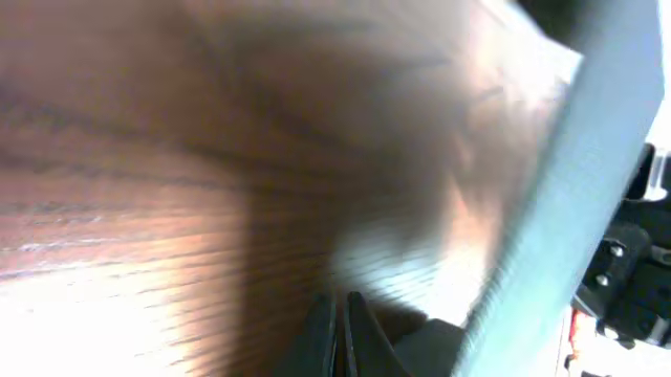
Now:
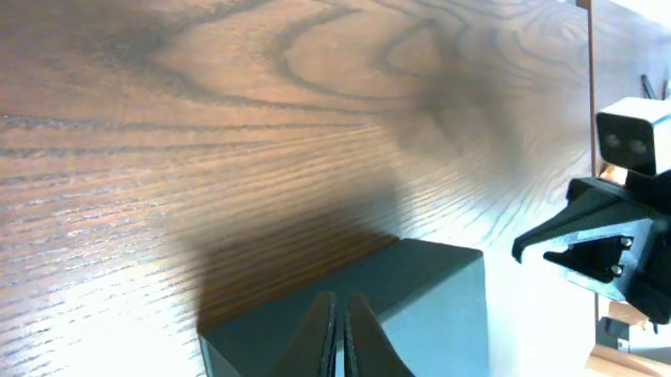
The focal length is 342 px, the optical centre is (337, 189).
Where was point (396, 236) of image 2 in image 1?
[425, 312]
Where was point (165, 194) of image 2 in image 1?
[210, 248]
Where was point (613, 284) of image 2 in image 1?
moved
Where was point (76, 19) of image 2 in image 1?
out of view
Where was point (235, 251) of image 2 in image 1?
[272, 332]
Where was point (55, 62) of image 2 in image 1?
[115, 34]
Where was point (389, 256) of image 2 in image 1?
[428, 347]
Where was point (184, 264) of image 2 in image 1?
[209, 349]
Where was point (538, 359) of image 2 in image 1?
out of view
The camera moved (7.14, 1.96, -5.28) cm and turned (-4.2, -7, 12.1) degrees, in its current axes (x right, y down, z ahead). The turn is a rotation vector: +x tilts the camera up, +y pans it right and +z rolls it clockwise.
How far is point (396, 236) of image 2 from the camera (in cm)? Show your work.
In image 1: (425, 312)
Lens distortion: small
Without the rotation = (425, 312) rotated by (4.2, 7, -12.1) degrees = (491, 263)
Disparity in x = 491 - 396 = 95 px
Pixels from centre = 491 - 337 = 154 px
Depth = (focal length * move right - pixels from centre * move ahead) / disparity = (342 * 7.14 - 154 * (-5.28)) / 95 = (2441.88 - (-813.12)) / 95 = 3255 / 95 = 34.3 cm
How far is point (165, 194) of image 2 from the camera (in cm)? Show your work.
In image 1: (210, 248)
Lens distortion: small
Without the rotation = (210, 248) rotated by (4.2, 7, -12.1) degrees = (268, 241)
Disparity in x = 268 - 165 = 103 px
Pixels from centre = 268 - 337 = -69 px
Depth = (focal length * move right - pixels from centre * move ahead) / disparity = (342 * 7.14 - (-69) * (-5.28)) / 103 = (2441.88 - 364.32) / 103 = 2077.56 / 103 = 20.2 cm
